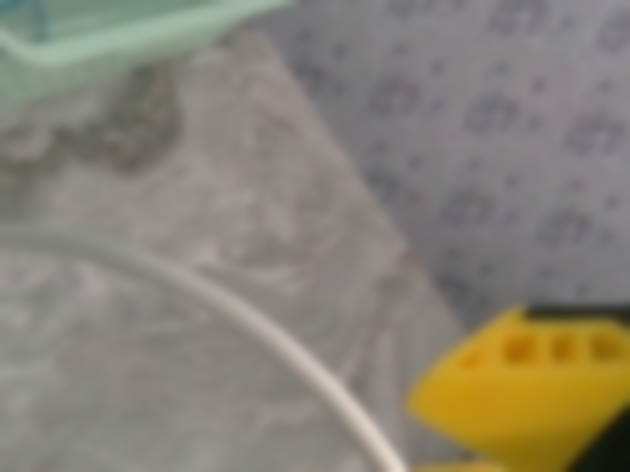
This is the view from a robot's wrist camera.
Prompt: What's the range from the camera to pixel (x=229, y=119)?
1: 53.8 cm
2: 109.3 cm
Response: 1

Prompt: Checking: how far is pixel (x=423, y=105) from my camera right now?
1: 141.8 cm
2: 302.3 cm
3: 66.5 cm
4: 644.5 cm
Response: 3

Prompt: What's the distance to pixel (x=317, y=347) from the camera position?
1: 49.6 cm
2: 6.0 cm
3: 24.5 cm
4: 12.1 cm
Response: 1

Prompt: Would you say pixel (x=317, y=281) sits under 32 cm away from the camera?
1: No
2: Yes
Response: 1

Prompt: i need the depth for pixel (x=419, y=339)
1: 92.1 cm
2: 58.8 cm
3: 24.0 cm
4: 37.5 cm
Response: 2

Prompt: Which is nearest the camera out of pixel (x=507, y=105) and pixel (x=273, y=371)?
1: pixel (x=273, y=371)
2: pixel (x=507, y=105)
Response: 1

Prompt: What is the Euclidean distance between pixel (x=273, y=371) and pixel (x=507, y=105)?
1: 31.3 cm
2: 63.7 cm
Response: 1

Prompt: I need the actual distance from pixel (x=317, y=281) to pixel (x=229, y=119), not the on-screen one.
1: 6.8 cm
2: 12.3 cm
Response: 2

